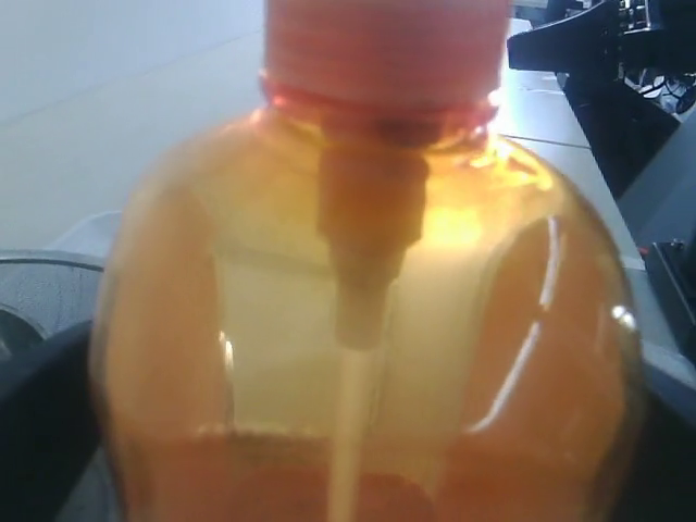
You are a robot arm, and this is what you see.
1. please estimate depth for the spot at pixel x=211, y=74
Approximately 0.830 meters.
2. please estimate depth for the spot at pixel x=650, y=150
Approximately 1.014 meters.
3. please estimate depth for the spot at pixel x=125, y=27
Approximately 0.760 meters.
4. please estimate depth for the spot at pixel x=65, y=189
Approximately 0.477 meters.
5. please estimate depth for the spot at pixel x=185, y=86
Approximately 0.767 meters.
